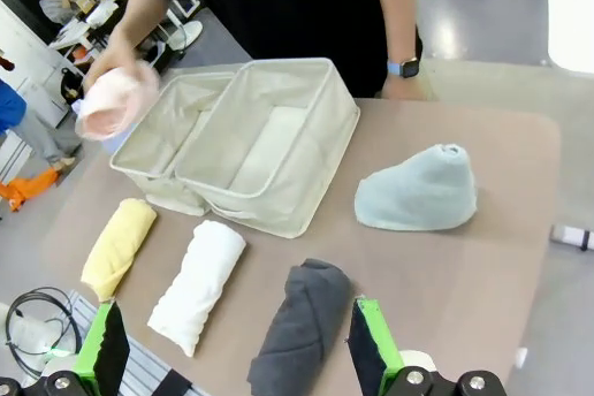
Of left or right, which half of the picture lacks the white roll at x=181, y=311?
=> right
Cutting the print down the middle and keeping only the right piece, would you still have most of the teal towel at x=427, y=192?
=> yes
